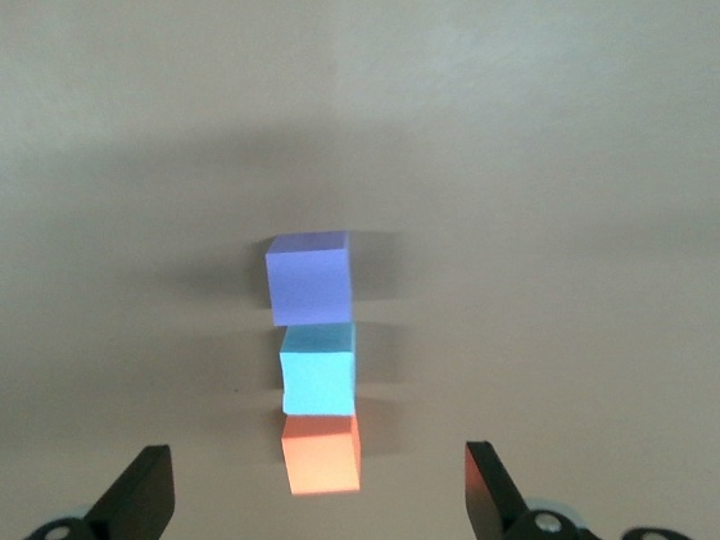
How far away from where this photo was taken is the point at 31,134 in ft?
1.334

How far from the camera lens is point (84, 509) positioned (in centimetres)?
52.8

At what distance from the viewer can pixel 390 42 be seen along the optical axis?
1.241 feet

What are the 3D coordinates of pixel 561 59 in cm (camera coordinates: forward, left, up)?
(38.0, -15.4, 16.1)

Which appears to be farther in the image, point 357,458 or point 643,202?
point 357,458

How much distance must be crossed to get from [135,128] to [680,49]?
1.415 ft

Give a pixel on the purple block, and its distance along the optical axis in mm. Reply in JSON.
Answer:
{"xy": [309, 277], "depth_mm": 378}

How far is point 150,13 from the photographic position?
375 mm

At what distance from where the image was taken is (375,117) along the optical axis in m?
0.397

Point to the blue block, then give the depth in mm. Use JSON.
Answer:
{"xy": [318, 367], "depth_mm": 392}

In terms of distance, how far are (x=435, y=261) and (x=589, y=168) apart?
5.74 inches

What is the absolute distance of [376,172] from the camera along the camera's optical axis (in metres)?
0.412

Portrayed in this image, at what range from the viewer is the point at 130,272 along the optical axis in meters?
0.446

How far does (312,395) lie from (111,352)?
0.215m

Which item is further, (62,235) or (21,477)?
(21,477)

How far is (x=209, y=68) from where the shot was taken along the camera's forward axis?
15.25 inches

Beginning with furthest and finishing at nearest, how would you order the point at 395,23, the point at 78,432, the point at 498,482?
the point at 78,432
the point at 395,23
the point at 498,482

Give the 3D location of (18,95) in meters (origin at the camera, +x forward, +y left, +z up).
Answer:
(0.397, 0.278, 0.142)

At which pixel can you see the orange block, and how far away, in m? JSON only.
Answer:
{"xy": [321, 453], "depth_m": 0.433}

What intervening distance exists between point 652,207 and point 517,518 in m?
0.385
